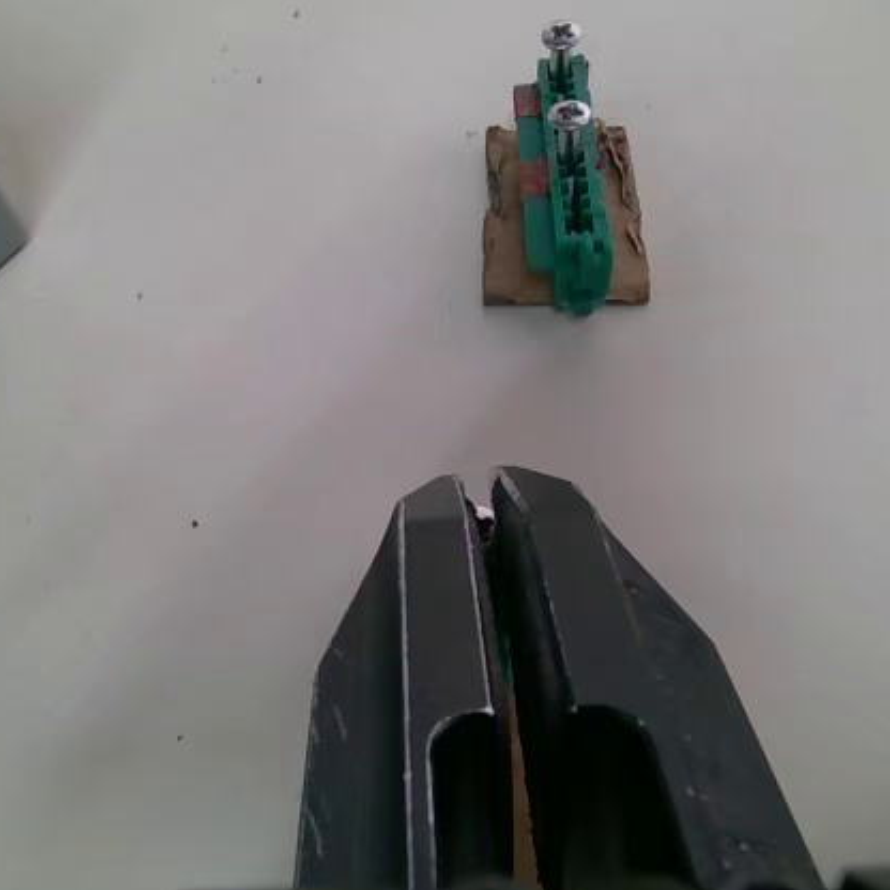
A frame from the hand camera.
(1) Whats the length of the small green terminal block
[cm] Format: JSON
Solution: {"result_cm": 4.5}
